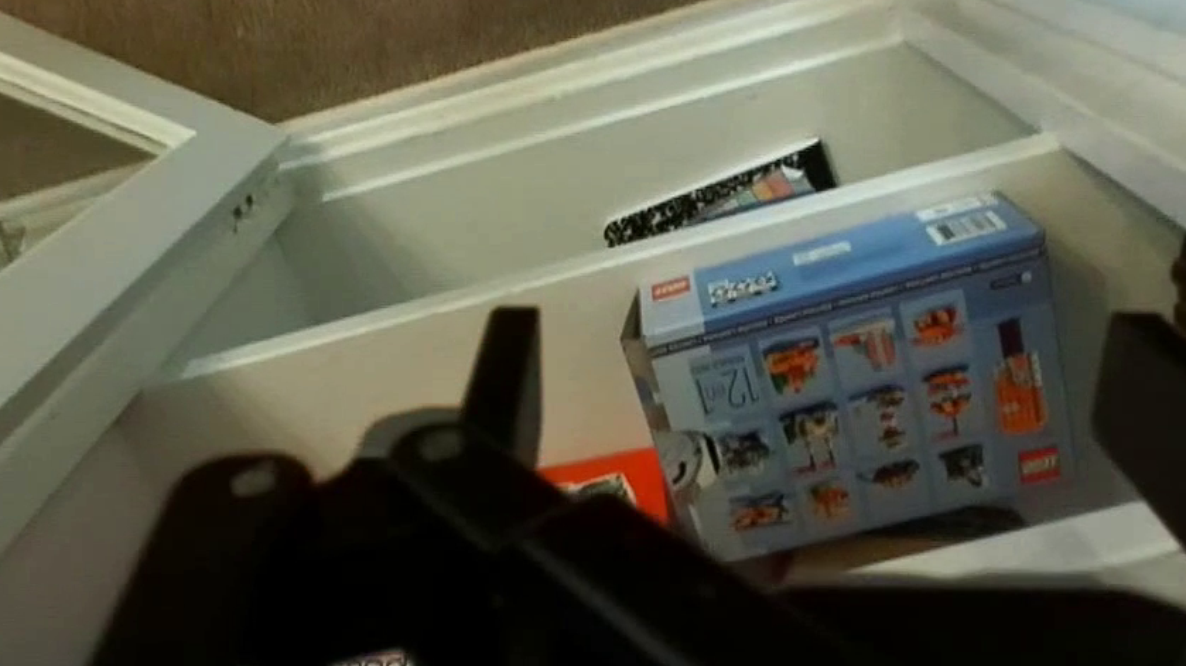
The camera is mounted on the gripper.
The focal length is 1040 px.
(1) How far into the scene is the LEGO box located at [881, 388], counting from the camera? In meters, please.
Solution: 0.499m
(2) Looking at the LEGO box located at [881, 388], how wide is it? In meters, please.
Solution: 0.200m
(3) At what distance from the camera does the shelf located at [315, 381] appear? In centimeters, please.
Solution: 56.4cm
